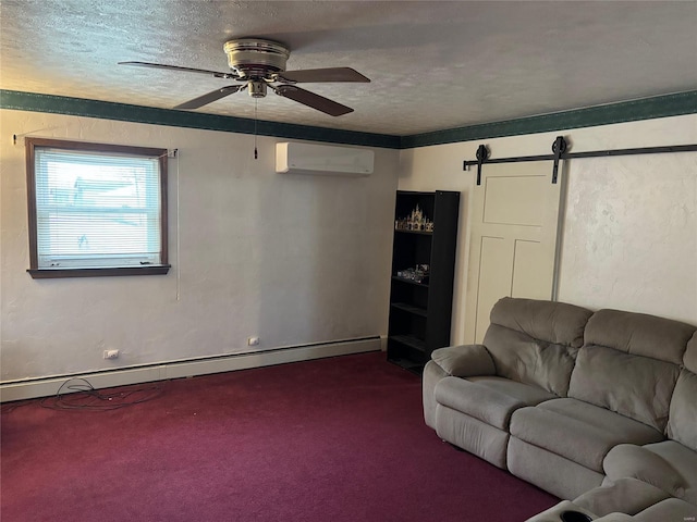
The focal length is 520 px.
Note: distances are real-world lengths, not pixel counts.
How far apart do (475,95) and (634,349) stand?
6.23 ft

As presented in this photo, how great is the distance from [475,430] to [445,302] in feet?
5.93

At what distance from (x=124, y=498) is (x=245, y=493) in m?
0.64

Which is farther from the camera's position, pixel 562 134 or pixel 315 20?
pixel 562 134

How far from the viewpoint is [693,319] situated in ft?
10.4

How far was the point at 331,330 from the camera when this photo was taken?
5512 millimetres

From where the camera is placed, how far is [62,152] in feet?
13.2

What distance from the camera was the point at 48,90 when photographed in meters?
3.81

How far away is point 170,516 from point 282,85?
2.26m

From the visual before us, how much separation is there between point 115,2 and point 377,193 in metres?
3.83

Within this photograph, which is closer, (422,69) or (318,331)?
(422,69)

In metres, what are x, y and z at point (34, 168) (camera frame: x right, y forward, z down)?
(-2.36, 3.92, -0.70)

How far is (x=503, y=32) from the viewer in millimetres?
2199

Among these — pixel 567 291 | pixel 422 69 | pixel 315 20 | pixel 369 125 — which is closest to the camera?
pixel 315 20

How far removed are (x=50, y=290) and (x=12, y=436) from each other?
1.13 m

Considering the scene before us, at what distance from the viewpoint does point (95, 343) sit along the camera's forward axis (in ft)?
14.2

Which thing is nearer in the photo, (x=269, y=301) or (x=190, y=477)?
(x=190, y=477)

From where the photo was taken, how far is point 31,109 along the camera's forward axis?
390 centimetres

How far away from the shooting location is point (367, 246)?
5625 millimetres

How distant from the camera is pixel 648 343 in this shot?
313cm

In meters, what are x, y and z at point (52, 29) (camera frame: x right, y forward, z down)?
(-1.32, 2.33, -1.03)

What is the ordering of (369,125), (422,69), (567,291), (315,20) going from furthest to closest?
(369,125) → (567,291) → (422,69) → (315,20)

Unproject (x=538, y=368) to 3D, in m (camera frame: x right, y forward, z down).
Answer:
(1.32, 3.61, 0.74)
